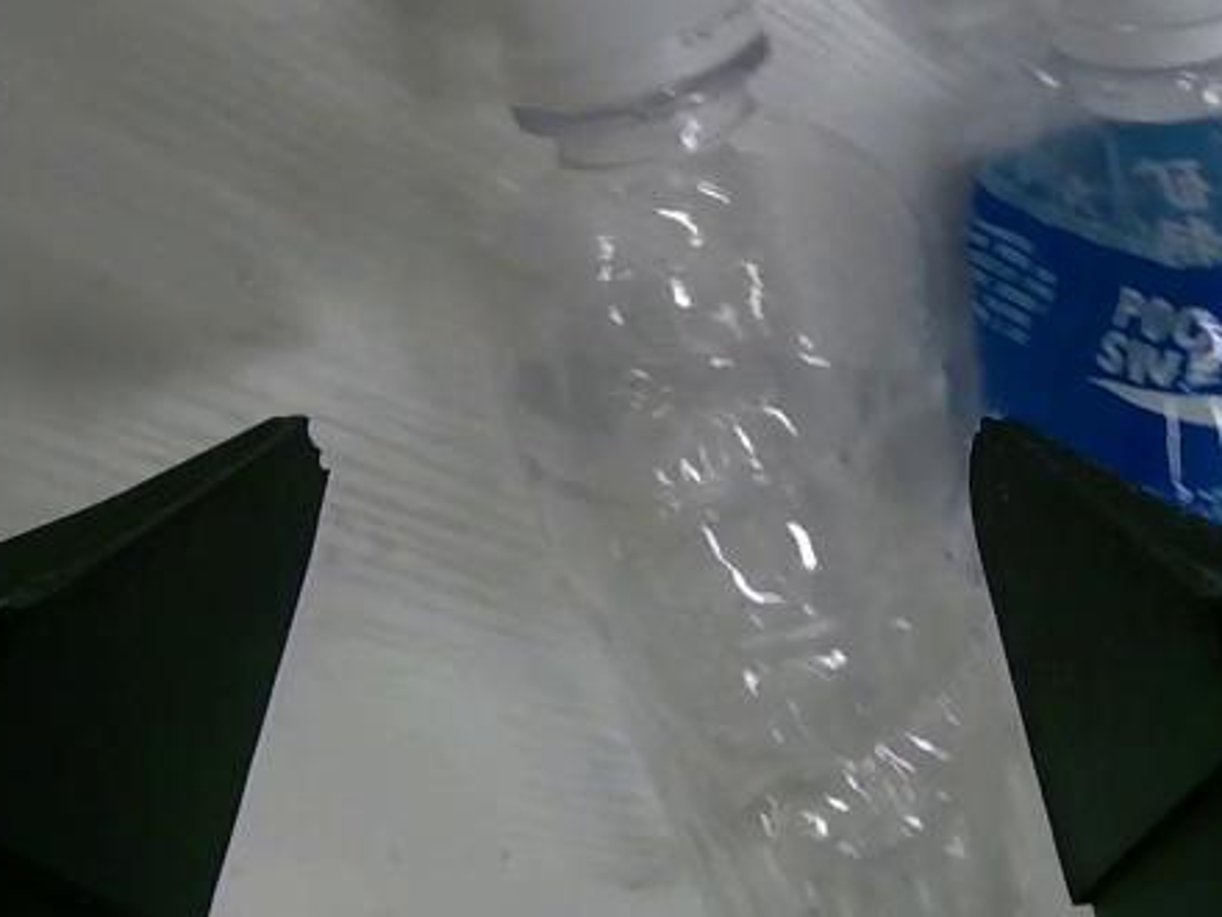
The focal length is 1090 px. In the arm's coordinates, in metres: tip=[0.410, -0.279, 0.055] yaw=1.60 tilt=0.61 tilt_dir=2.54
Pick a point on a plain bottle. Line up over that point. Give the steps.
Plain bottle: at (731, 471)
Spot straight below the gripper: (570, 346)
Gap right in the image ≈ 0.029 m
Gap up in the image ≈ -0.031 m
Image right, in the arm's axes = (cos(yaw), sin(yaw)) = (cos(1.60), sin(1.60)) = (-0.029, 1.000)
Image up, in the arm's axes = (-sin(yaw), cos(yaw)) = (-1.000, -0.029)
Move = gap right * image right + gap up * image up = 0.029 * (-0.029, 1.000) + (-0.031) * (-1.000, -0.029) = (0.030, 0.030) m
Target = tip + move = (0.410, -0.279) + (0.030, 0.030) = (0.440, -0.249) m
Distance to move = sqrt(0.030^2 + 0.030^2) = 0.042 m
Already lined up (within 0.02 m)? 0.042 >= 0.02, so no
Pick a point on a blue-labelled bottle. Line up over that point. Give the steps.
Blue-labelled bottle: at (1190, 304)
Spot straight below the gripper: (570, 346)
Gap right in the image ≈ 0.074 m
Gap up in the image ≈ 0.016 m
Image right, in the arm's axes = (cos(yaw), sin(yaw)) = (cos(1.60), sin(1.60)) = (-0.029, 1.000)
Image up, in the arm's axes = (-sin(yaw), cos(yaw)) = (-1.000, -0.029)
Move = gap right * image right + gap up * image up = 0.074 * (-0.029, 1.000) + 0.016 * (-1.000, -0.029) = (-0.018, 0.074) m
Target = tip + move = (0.410, -0.279) + (-0.018, 0.074) = (0.392, -0.205) m
Distance to move = sqrt((-0.018)^2 + 0.074^2) = 0.076 m
Already lined up (within 0.02 m)? 0.076 >= 0.02, so no
